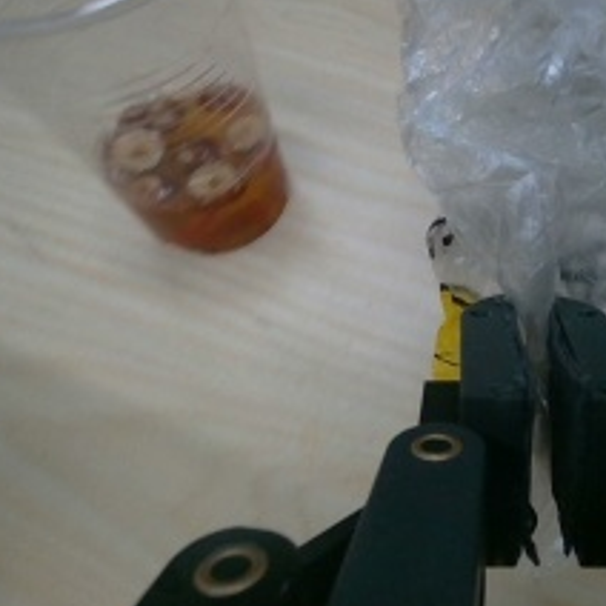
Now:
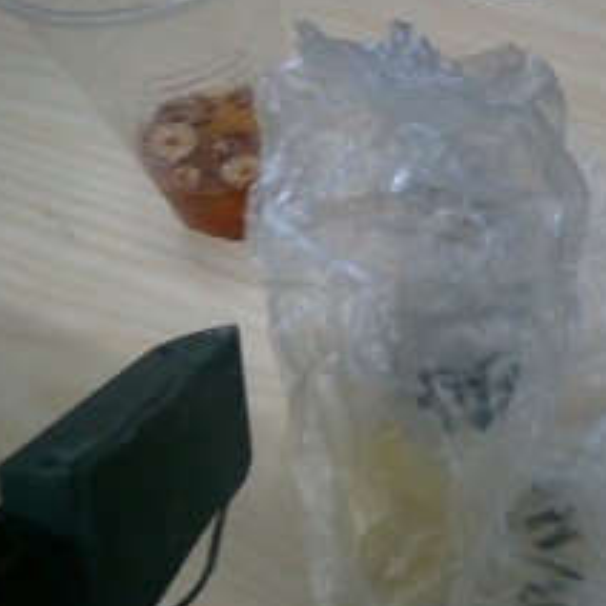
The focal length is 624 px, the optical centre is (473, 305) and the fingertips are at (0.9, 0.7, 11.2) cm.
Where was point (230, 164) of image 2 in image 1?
[198, 176]
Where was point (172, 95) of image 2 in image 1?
[136, 100]
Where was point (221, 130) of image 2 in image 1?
[188, 137]
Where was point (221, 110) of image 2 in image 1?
[191, 113]
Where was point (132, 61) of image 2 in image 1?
[85, 68]
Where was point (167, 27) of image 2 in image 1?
[119, 26]
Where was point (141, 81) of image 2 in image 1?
[98, 88]
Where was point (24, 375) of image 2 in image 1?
out of view
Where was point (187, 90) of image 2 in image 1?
[151, 93]
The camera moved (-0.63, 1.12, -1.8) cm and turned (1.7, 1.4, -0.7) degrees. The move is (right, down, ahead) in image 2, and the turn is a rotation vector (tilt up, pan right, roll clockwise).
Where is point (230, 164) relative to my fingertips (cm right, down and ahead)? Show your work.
Match in image 1: (198, 176)
Lens distortion: small
Without the rotation = (198, 176) rotated by (-1.7, -1.4, 0.7) degrees = (183, 190)
Parallax in x = 183 − 230 = -47 px
Pixels from centre = 183 − 473 = -290 px
Depth = (focal length × move right − pixels from centre × move ahead) / parallax = (624 × (-0.63) − (-290) × (-1.8)) / (-47) = (-393.12 − 522) / (-47) = -915.12 / (-47) = 19.5 cm
Right of the camera = (x − centre x) × depth / focal length = (230 − 473) × 19.5 / 624 = -7.6 cm
Down from the camera = (y − centre y) × depth / focal length = (164 − 305) × 19.5 / 624 = -4.4 cm
From the fingertips = (right, down, depth) − fingertips = (-7.6, -4.4, 19.5) − (0.9, 0.7, 11.2) = (-8.5, -5.1, 8.3) cm
Between the fingers? no
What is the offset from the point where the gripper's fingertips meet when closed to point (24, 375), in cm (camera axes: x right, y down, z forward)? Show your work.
Match in image 1: out of view, so can't triangulate
Depth by eye ≈ 19.0 cm
Right of the camera = (x − centre x) × depth / focal length = (24 − 473) × 19.0 / 624 = -13.7 cm
Down from the camera = (y − centre y) × depth / focal length = (375 − 305) × 19.0 / 624 = 2.1 cm
From the fingertips = (right, down, depth) − fingertips = (-13.7, 2.1, 19.0) − (0.9, 0.7, 11.2) = (-14.6, 1.4, 7.8) cm
Between the fingers? no
